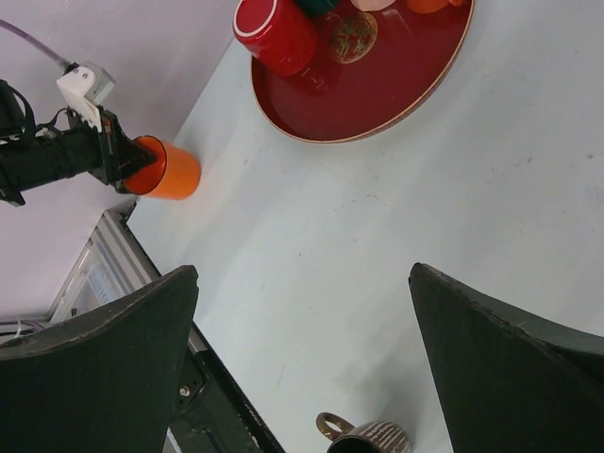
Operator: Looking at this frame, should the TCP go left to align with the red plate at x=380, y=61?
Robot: No.
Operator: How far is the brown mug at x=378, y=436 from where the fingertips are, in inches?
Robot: Looks like 9.9 inches.
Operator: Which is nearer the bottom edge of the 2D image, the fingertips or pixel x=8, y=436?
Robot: Pixel x=8, y=436 is closer to the bottom edge than the fingertips.
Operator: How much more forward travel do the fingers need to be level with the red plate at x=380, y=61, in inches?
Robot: 14.3 inches from the fingertips.
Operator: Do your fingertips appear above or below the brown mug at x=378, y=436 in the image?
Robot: The fingertips appear above the brown mug at x=378, y=436 in the image.
